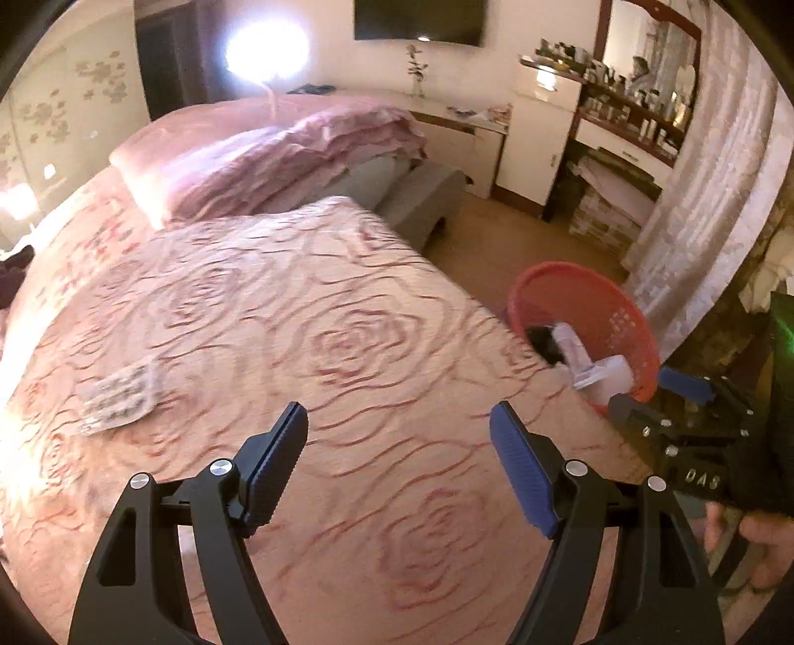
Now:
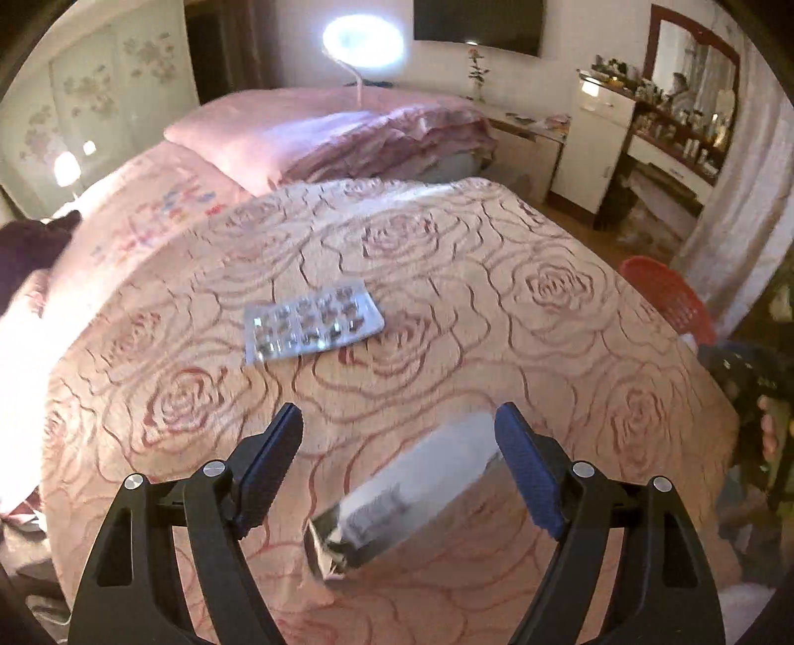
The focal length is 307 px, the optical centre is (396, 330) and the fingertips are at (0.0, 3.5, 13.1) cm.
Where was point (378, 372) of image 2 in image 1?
[146, 452]
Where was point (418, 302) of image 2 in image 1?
[190, 379]
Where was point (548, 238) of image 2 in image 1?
[377, 270]
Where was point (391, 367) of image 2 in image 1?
[154, 449]
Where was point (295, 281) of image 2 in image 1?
[116, 356]
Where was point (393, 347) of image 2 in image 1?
[158, 428]
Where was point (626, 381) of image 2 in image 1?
[427, 481]
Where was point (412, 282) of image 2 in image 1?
[193, 354]
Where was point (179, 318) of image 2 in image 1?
[54, 388]
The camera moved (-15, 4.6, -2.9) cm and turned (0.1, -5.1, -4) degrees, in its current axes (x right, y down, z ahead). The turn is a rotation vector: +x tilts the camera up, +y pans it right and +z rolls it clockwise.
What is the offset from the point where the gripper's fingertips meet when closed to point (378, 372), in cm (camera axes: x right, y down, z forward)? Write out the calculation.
Match in image 1: (146, 452)
Lens distortion: too large to triangulate
Depth by eye ~ 18.7 cm
Right of the camera = (x - centre x) * depth / focal length = (378 - 396) * 18.7 / 307 = -1.1 cm
Down from the camera = (y - centre y) * depth / focal length = (372 - 330) * 18.7 / 307 = 2.6 cm
Offset = (right, down, depth) - fingertips = (-1.1, 2.6, 18.7) - (0.0, 3.5, 13.1) = (-1.1, -0.9, 5.6) cm
Would closing now pinch that exact spot? no
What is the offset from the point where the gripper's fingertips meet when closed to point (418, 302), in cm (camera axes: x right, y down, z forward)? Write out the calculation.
Match in image 1: (190, 379)
Lens distortion: too large to triangulate
Depth by eye ~ 22.3 cm
Right of the camera = (x - centre x) * depth / focal length = (418 - 396) * 22.3 / 307 = 1.6 cm
Down from the camera = (y - centre y) * depth / focal length = (302 - 330) * 22.3 / 307 = -2.0 cm
Offset = (right, down, depth) - fingertips = (1.6, -2.0, 22.3) - (0.0, 3.5, 13.1) = (1.6, -5.5, 9.2) cm
Would closing now pinch that exact spot? no
